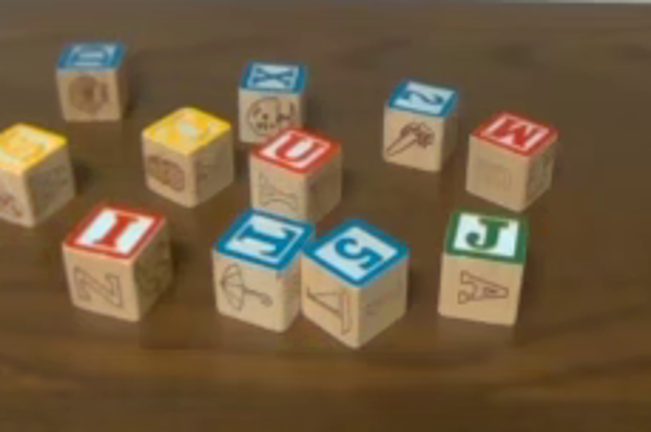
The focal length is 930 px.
Operator: Which direction in the image, down or up, should the yellow-topped cube near (x=186, y=143) be moved toward the green block near (x=490, y=237)?
Robot: down
Operator: Across the image, toward the green block near (x=490, y=237), which way does the yellow-topped cube near (x=186, y=143) need to go? Left or right?
Robot: right
Operator: Fingers open to 2.2 centimeters. Is the yellow-topped cube near (x=186, y=143) too wide for them?
Robot: yes
